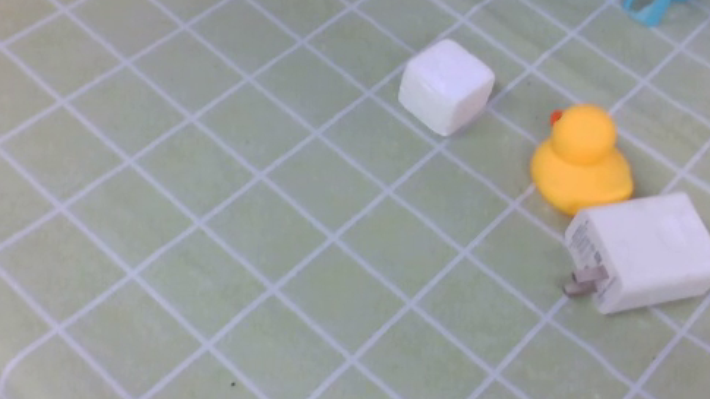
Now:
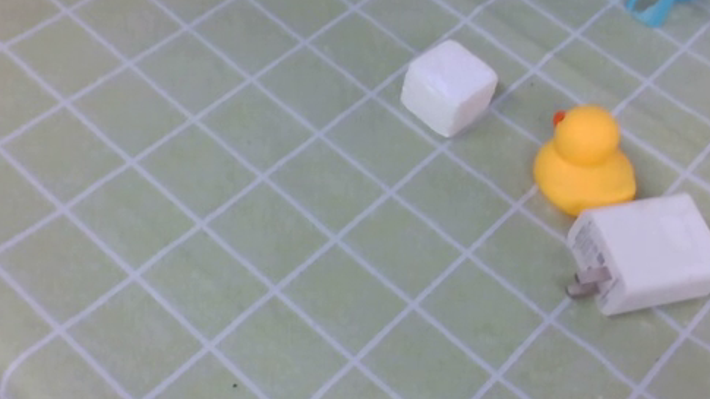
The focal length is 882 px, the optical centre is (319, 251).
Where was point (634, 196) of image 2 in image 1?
[631, 195]
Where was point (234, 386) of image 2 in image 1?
[233, 385]
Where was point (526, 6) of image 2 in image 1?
[523, 5]
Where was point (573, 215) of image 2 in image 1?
[570, 214]
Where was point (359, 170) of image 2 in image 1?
[357, 169]
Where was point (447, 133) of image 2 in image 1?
[444, 132]
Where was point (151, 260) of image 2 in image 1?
[149, 259]
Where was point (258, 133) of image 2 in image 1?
[256, 132]
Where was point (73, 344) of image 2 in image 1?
[72, 342]
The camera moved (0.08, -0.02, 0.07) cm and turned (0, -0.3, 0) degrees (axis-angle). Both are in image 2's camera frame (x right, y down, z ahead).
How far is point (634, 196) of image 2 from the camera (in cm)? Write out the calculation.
In image 1: (631, 195)
Lens distortion: small
Corrected for the turn = (631, 195) rotated by (0, 0.3, 0) degrees = (636, 195)
Parallax in x = 636 − 634 = 2 px, too small to triangulate
Depth by eye ≈ 45.4 cm
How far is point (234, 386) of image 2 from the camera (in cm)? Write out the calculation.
In image 1: (233, 385)
Lens distortion: small
Corrected for the turn = (233, 385) rotated by (0, 0.3, 0) degrees = (238, 385)
Parallax in x = 238 − 234 = 4 px, too small to triangulate
Depth by eye ≈ 38.0 cm
